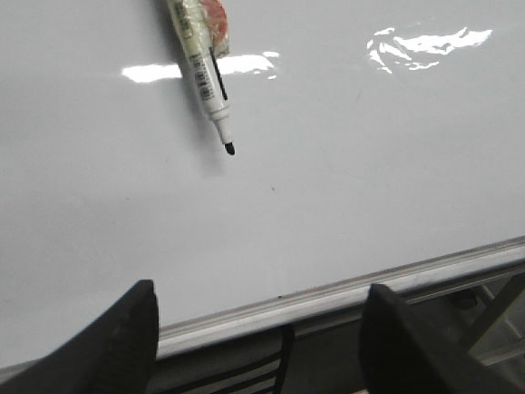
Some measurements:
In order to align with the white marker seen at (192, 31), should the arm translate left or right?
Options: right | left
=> left
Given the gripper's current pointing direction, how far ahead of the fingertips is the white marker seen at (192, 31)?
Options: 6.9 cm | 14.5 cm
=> 14.5 cm
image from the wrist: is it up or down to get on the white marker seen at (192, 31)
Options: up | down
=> up
